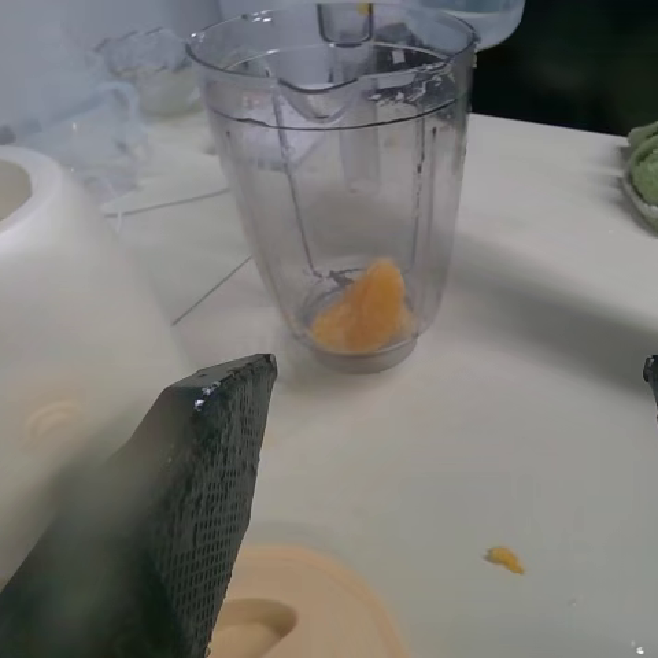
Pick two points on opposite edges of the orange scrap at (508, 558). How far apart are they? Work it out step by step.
Actual size ≈ 1.6 cm
Edge pixels: (489, 550), (521, 564)
Size in the image = sqrt((521 - 489)^2 + (564 - 550)^2) = 35 px
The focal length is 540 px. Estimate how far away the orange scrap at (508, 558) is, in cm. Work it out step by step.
Depth = focal length * actual size / size in the image = 540 * 1.6 / 35 = 24.7 cm
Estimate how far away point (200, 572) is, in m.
0.064
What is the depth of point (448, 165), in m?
0.258
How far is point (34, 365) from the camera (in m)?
0.184
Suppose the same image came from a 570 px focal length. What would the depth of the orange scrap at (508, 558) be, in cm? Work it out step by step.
Depth = focal length * actual size / size in the image = 570 * 1.6 / 35 = 26.1 cm
